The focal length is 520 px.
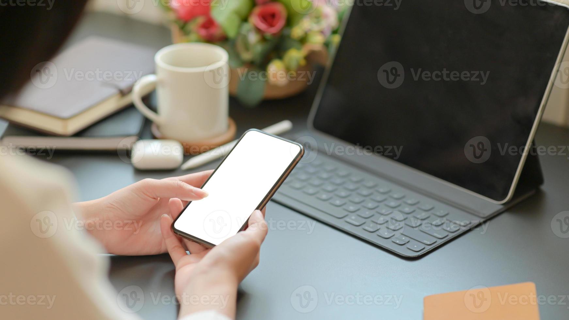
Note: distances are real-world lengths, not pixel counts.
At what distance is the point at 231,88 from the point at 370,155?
321 millimetres

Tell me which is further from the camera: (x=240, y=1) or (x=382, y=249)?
(x=240, y=1)

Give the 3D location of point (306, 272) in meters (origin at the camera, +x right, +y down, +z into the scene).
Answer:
(0.03, 0.13, 0.60)

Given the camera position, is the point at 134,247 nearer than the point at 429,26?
Yes

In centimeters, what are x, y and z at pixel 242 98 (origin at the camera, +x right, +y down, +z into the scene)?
(-8, -12, 96)

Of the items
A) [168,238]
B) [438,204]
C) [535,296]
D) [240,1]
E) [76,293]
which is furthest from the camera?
[240,1]

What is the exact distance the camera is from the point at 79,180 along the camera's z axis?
77cm

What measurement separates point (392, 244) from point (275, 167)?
17 cm

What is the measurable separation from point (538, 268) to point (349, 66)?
43cm

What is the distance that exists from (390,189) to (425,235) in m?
0.11

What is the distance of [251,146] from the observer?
0.67 m

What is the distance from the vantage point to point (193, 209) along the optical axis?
0.62 metres

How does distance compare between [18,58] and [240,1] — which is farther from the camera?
[240,1]

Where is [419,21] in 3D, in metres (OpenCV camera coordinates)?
(0.21, -0.21, 0.79)

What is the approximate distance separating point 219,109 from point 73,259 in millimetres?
600

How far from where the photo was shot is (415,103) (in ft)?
2.61

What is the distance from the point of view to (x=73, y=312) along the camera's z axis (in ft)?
0.94

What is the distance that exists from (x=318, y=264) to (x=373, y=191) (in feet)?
0.59

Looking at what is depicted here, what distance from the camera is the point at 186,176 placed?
2.18 feet

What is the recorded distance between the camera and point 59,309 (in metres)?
0.28

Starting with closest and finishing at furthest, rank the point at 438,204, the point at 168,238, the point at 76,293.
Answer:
the point at 76,293, the point at 168,238, the point at 438,204

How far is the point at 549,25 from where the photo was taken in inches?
26.2

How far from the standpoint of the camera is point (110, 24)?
1.39 m
